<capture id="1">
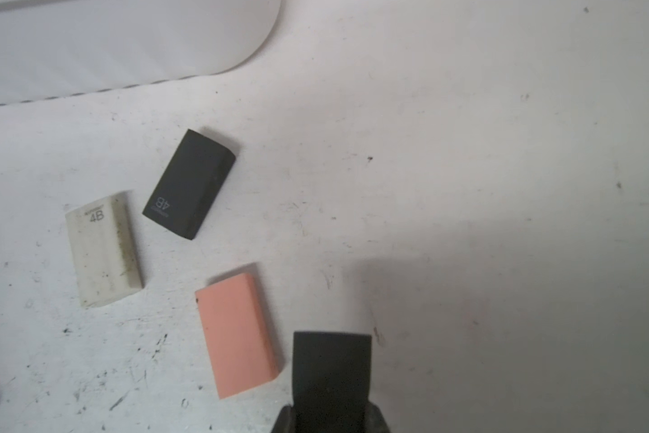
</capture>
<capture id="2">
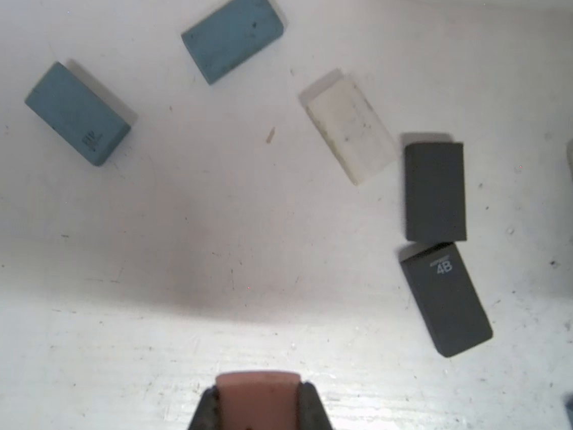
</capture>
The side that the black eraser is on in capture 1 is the left.
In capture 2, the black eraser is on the right.
